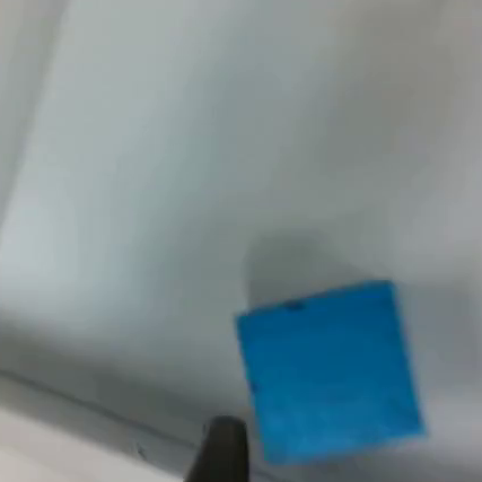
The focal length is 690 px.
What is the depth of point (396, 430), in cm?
20.9
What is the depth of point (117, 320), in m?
0.273
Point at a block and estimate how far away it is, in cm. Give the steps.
Location: (331, 369)
Edges: (250, 391), (409, 355)
Size in the image = sqrt((409 - 250)^2 + (391 - 355)^2) = 163 px
Actual size ≈ 5.0 cm
Depth = focal length * actual size / size in the image = 690 * 5.0 / 163 = 21.2 cm
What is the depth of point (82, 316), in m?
0.275
